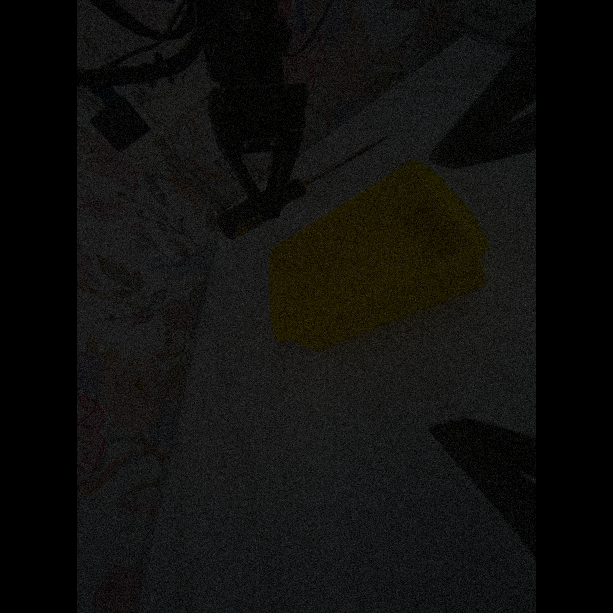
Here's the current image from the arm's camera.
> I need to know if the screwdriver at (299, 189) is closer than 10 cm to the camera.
nope
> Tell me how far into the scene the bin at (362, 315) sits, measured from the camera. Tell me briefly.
The camera is 29.6 cm from the bin at (362, 315).
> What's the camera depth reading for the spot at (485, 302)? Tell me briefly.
Its depth is about 27.5 cm.
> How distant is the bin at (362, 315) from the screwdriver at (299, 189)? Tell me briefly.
The distance is about 15.0 cm.
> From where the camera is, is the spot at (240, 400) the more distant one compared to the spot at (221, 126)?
yep
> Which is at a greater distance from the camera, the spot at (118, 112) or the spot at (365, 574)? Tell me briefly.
It would be the spot at (365, 574).
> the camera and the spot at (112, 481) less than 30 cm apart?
nope
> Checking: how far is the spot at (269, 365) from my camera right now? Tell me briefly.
Somewhere near 40.5 cm.
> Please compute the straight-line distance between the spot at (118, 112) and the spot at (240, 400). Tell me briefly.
36.8 cm or so.
